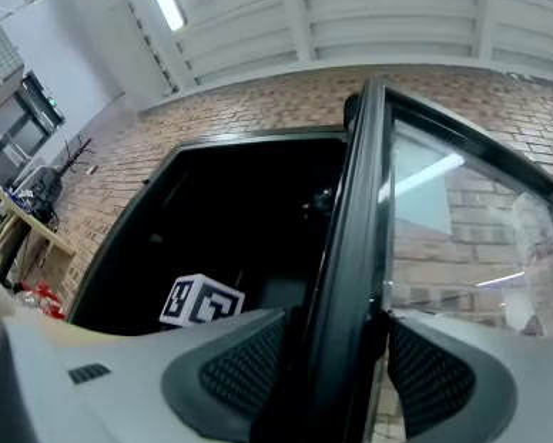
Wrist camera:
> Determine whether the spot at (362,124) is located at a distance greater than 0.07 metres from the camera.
yes
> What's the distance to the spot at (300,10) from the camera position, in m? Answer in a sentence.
The camera sees the spot at (300,10) at a depth of 1.25 metres.
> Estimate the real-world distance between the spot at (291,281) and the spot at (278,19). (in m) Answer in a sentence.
The distance separating the spot at (291,281) and the spot at (278,19) is roughly 2.08 metres.
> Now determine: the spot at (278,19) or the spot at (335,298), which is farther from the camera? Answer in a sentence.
Of the pair the spot at (278,19) and the spot at (335,298), the one farther out is the spot at (278,19).
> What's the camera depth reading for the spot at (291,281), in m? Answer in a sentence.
The spot at (291,281) sits 0.50 metres from the camera.
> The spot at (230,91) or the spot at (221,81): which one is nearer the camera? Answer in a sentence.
In this photo, of the spot at (230,91) and the spot at (221,81), the one closer to the camera is the spot at (230,91).
